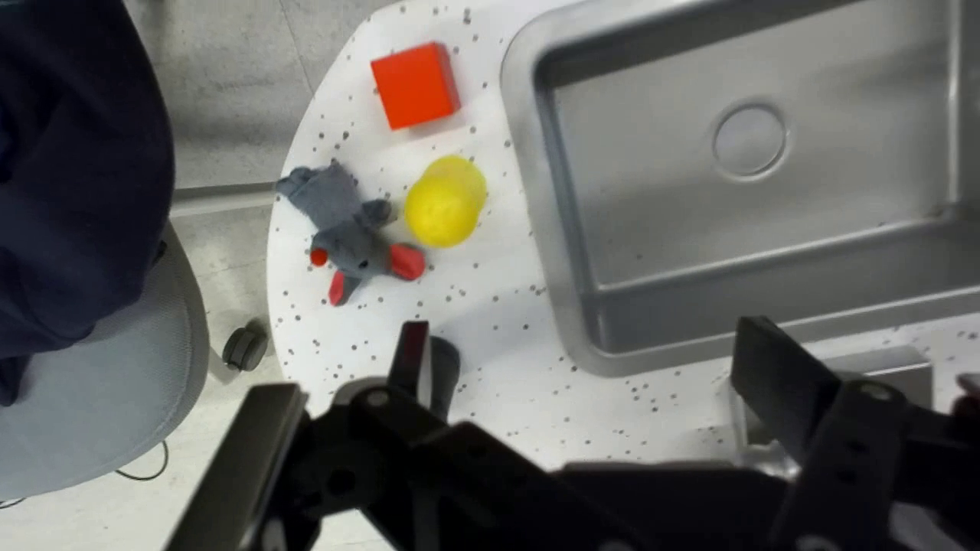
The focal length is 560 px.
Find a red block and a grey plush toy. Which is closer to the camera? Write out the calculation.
Red block: pixel (413, 73), depth ≈ 23.7 cm
Grey plush toy: pixel (348, 220), depth ≈ 27.1 cm
Comparison: 23.7 < 27.1
Closer: red block
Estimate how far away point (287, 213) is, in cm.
29.6
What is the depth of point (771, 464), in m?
0.30
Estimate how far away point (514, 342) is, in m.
0.31
